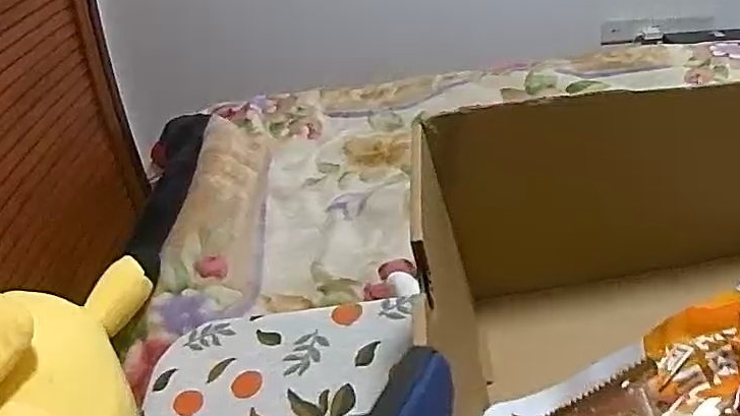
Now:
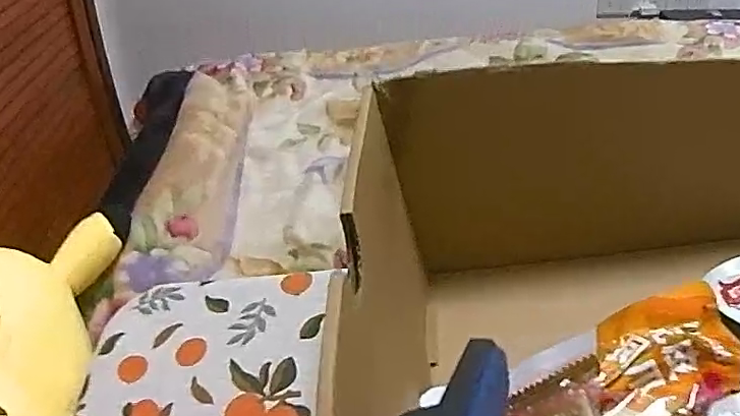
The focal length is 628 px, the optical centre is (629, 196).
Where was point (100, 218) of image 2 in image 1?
[130, 260]
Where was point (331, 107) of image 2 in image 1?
[349, 145]
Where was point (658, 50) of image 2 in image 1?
[666, 74]
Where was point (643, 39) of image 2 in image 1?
[651, 63]
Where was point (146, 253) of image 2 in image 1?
[177, 294]
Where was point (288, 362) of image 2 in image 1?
[346, 388]
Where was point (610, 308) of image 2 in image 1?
[652, 321]
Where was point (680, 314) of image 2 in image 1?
[718, 322]
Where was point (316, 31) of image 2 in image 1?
[324, 70]
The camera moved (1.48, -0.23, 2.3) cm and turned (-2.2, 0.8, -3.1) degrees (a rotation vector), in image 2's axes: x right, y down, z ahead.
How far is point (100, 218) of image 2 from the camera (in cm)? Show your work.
In image 1: (130, 260)
Lens distortion: too large to triangulate
Depth by eye ≈ 51.9 cm
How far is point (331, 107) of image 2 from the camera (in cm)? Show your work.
In image 1: (349, 145)
Lens distortion: too large to triangulate
Depth by eye ≈ 106.2 cm
